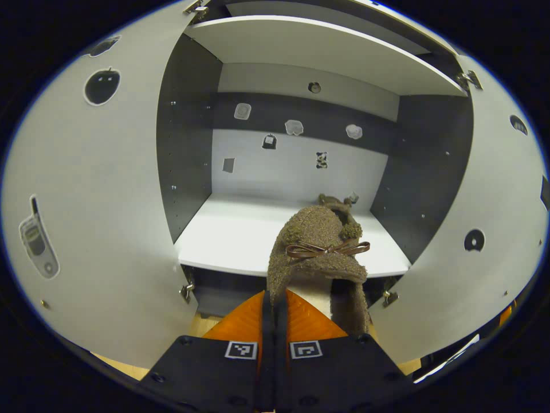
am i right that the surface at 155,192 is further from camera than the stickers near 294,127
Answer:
no
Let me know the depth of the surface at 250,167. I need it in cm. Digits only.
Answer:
49.8
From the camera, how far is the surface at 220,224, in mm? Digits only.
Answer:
422
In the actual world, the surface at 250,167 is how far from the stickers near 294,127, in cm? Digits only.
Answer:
17.3
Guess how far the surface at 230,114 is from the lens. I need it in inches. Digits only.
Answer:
16.2
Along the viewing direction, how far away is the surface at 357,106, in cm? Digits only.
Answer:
38.1
